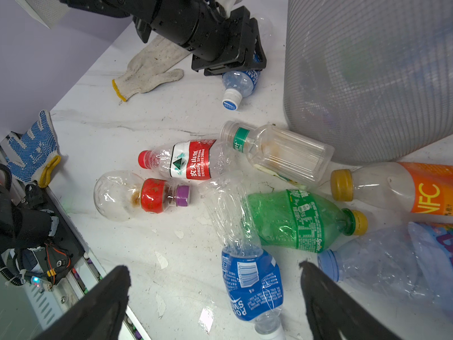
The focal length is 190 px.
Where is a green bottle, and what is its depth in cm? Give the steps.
Location: (296, 220)
Endpoints: (295, 248), (303, 190)
Size in the image = √((303 - 295)² + (248 - 190)²) = 59 px
Real size ≈ 7.6 cm
Depth = focal length · real size / size in the image = 190 · 7.6 / 59 = 24.5 cm
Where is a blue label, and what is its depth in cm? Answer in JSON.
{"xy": [252, 75], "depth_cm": 31.8}
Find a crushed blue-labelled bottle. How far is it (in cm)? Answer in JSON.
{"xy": [252, 282], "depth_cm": 22.0}
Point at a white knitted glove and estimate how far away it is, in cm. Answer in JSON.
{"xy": [149, 71], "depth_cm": 44.5}
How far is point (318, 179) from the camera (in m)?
0.241
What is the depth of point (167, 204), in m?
0.304
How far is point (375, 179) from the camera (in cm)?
23.6
